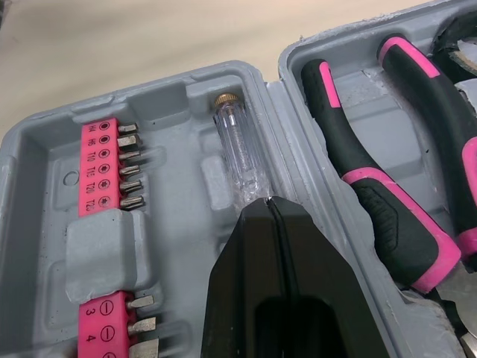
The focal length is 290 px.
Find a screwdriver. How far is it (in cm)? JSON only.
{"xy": [414, 249], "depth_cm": 9.0}
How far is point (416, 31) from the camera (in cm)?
13.2
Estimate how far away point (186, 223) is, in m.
0.115
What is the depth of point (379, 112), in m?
0.124
